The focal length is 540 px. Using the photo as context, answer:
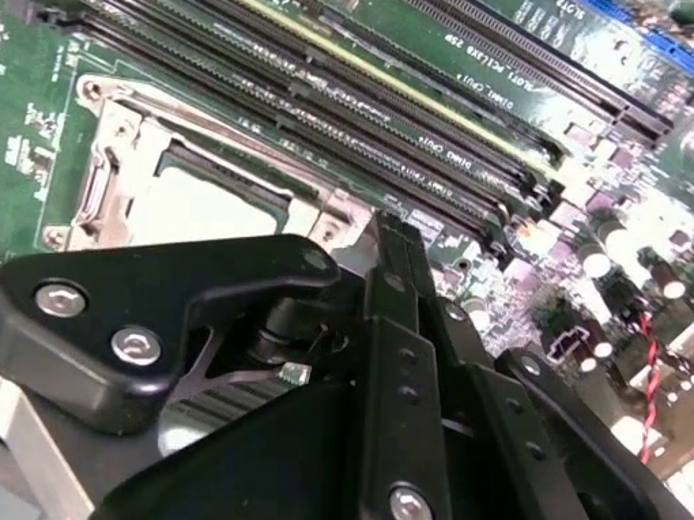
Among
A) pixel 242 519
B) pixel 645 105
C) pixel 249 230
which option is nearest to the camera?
pixel 242 519

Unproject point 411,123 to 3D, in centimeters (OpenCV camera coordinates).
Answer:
(1.8, -3.9, 15.4)

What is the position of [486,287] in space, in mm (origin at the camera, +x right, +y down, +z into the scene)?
(47, 9, 181)

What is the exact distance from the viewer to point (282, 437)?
0.07 m

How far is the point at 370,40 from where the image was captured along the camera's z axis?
14.6cm

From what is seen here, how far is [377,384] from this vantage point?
0.268 ft

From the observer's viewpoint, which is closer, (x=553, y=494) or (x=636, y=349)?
(x=553, y=494)

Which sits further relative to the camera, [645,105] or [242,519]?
[645,105]

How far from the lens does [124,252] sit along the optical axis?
0.09m

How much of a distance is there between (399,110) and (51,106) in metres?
0.10

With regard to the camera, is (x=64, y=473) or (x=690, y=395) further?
(x=690, y=395)

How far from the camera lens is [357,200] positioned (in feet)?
0.55

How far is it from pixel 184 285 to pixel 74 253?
1.7cm

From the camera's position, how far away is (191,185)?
0.16 meters

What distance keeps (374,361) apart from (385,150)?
3.40 inches

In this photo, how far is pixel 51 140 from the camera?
0.551 feet

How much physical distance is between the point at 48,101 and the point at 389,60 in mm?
102

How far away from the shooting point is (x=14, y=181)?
17.6cm

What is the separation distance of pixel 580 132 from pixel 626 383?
0.279ft

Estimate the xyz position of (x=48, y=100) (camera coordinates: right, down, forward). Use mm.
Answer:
(-90, -48, 161)

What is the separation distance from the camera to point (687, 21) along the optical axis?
0.318ft

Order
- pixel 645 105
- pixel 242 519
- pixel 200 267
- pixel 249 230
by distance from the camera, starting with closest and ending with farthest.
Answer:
pixel 242 519 < pixel 200 267 < pixel 645 105 < pixel 249 230

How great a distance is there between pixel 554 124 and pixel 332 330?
9.1cm
